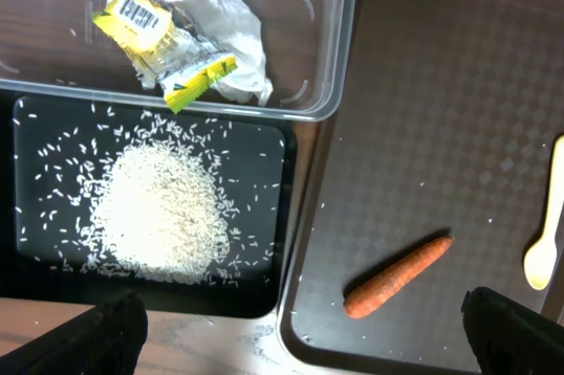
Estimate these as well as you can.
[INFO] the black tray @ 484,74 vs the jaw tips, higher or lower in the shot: higher
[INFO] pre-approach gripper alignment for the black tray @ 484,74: right: 17.7 centimeters, then up: 2.5 centimeters
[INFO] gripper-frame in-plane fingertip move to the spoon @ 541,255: right: 25.2 centimeters, then down: 14.9 centimeters
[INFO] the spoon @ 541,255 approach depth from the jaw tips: 21.8 centimeters
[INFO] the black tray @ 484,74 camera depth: 32.7 centimeters
